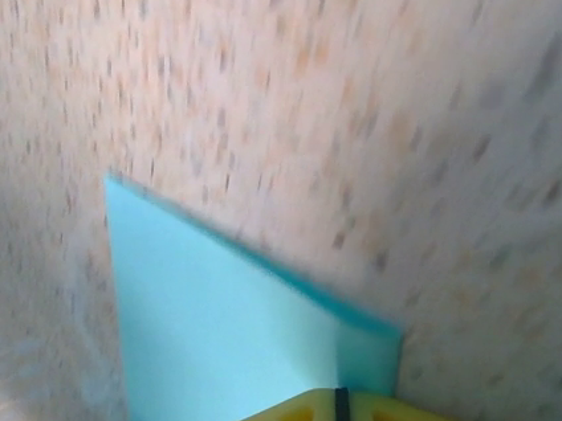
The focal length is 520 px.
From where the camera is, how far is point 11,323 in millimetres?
252

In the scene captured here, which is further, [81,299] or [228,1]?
[81,299]

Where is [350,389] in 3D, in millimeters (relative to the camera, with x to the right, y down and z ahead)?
(12, 32, 91)

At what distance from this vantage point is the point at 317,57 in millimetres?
80

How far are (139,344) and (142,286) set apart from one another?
2.2 cm

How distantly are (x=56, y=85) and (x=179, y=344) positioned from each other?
0.079 meters

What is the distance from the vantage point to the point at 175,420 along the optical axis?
14.9 cm

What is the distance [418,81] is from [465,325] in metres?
0.035

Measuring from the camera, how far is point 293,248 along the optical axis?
0.095 meters

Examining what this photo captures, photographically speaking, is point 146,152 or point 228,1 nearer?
point 228,1

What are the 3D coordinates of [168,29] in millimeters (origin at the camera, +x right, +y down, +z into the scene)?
(-22, -36, 106)

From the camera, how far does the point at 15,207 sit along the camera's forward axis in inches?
8.01

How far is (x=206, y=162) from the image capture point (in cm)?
10.8

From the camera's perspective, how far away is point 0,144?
197 mm

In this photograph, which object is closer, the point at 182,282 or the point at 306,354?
the point at 306,354

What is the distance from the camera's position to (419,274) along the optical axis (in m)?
0.076

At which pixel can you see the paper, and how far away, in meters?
[215,325], 0.119 meters

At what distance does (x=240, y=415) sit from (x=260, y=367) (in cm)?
1.9
